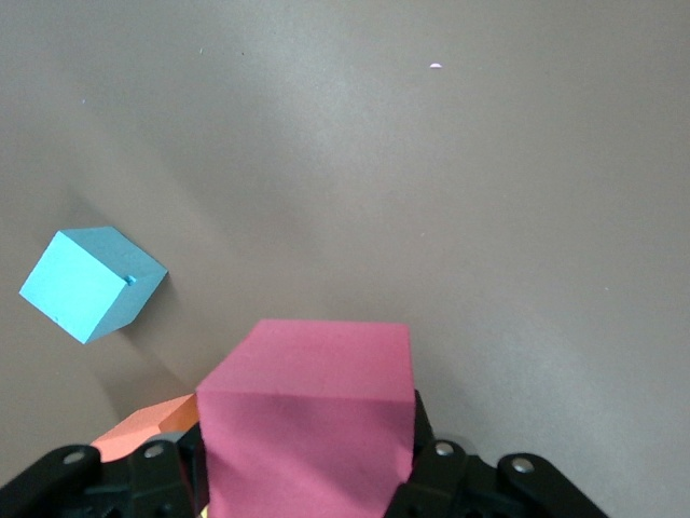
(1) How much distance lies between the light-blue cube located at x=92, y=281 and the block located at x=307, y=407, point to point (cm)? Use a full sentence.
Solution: The actual distance between the light-blue cube located at x=92, y=281 and the block located at x=307, y=407 is close to 25.3 cm.
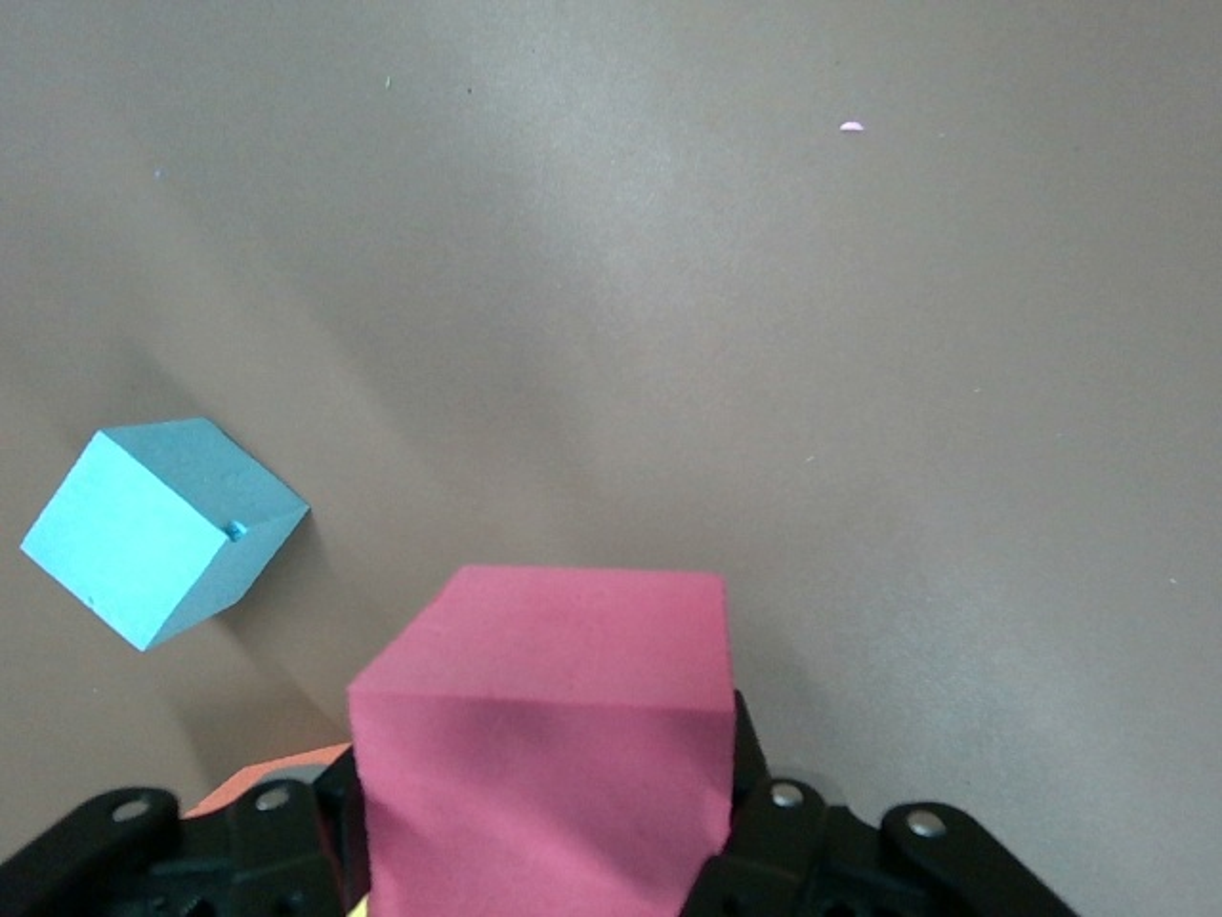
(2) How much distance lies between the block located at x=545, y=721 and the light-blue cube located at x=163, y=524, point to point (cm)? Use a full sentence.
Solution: The actual distance between the block located at x=545, y=721 and the light-blue cube located at x=163, y=524 is close to 21.9 cm.
